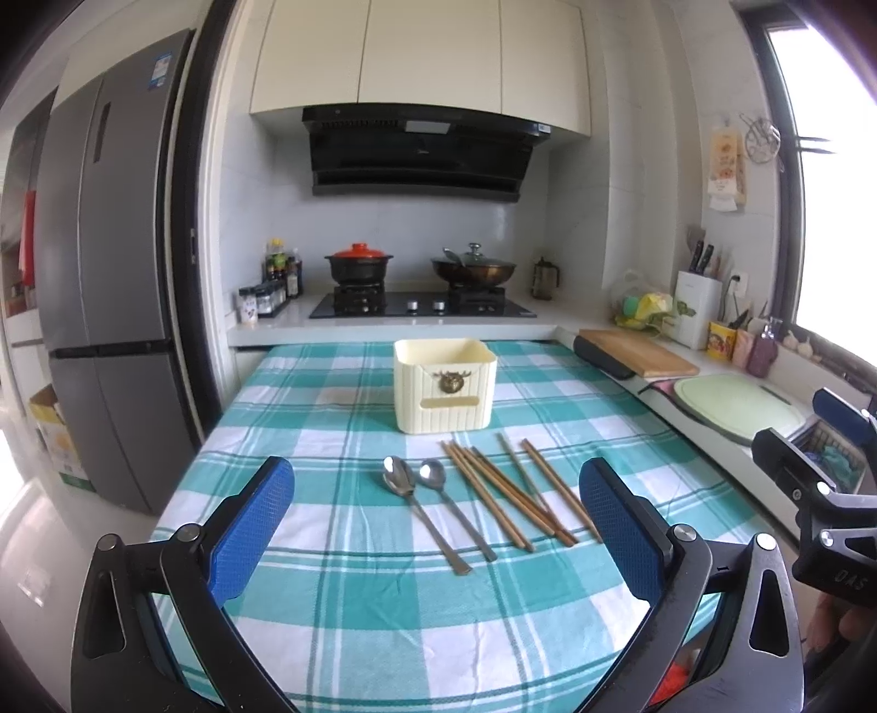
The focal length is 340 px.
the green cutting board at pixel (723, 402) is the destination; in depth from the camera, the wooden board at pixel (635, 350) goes closer
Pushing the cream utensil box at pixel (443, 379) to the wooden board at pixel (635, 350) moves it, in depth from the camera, farther
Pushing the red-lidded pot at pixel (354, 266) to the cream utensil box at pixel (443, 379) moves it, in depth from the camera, closer
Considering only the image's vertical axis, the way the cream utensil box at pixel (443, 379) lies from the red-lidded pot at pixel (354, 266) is down.
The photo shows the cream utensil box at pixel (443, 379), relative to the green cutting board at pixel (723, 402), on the left.
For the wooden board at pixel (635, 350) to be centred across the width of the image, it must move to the left.
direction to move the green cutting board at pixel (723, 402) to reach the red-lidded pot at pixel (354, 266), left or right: left
